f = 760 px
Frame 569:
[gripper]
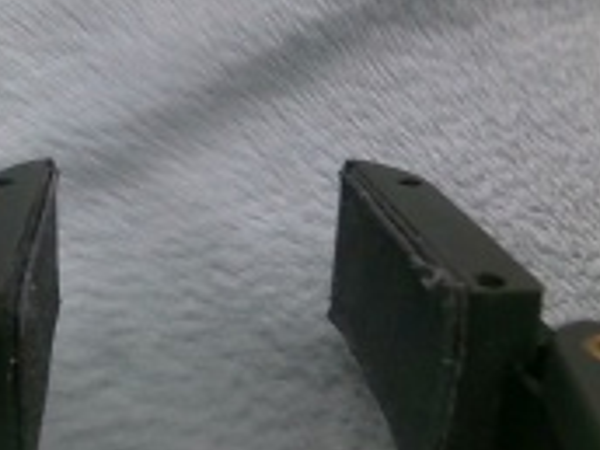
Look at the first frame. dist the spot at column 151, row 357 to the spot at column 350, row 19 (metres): 0.083
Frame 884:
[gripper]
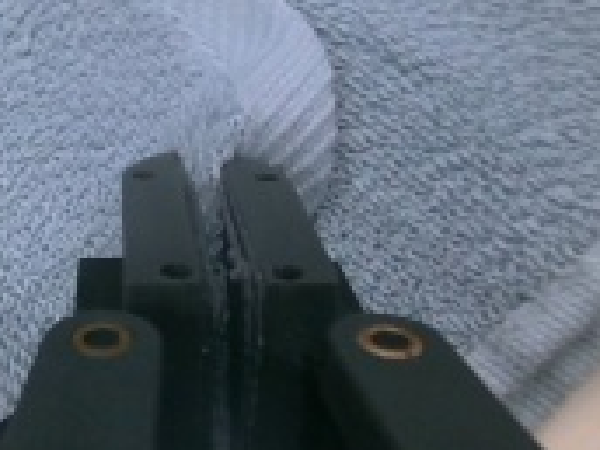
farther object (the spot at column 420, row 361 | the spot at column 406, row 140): spot at column 406, row 140
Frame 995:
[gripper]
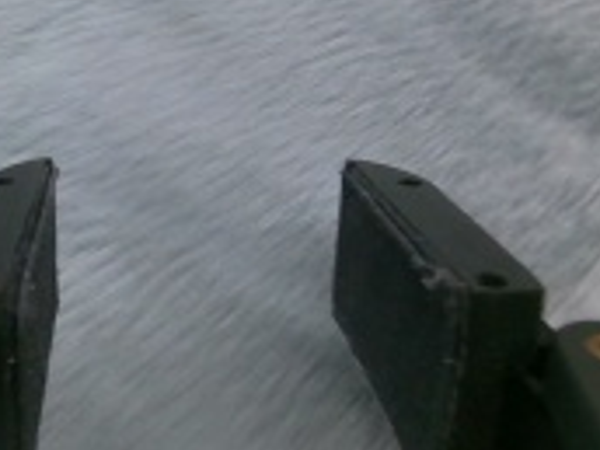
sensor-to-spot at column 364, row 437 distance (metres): 0.137
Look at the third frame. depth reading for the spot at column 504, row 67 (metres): 0.171
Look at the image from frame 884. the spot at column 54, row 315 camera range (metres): 0.117
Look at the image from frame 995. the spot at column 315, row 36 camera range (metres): 0.175
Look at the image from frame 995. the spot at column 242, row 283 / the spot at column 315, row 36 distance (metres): 0.062
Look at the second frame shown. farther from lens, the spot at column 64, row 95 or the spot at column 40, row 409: spot at column 64, row 95
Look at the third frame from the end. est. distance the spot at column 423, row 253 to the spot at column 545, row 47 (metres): 0.097
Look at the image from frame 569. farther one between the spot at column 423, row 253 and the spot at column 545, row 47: spot at column 545, row 47
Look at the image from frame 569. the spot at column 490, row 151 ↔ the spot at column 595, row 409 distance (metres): 0.093
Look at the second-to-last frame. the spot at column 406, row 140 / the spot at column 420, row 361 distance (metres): 0.066
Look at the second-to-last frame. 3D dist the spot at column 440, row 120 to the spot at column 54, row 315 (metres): 0.071
